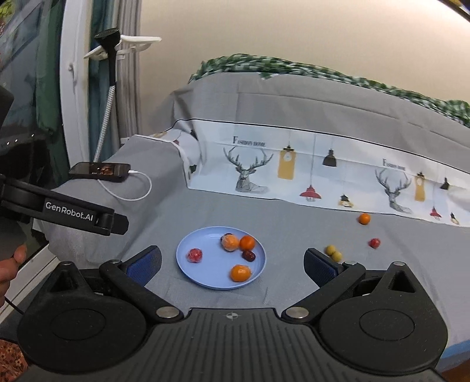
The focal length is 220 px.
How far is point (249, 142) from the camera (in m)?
0.837
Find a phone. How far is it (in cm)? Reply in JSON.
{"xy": [99, 169], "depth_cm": 46.9}
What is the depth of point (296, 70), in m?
0.780
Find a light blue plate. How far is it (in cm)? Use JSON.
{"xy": [206, 273], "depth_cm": 44.5}
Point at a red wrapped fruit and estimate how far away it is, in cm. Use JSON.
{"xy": [194, 255], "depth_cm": 45.9}
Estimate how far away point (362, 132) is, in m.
0.726
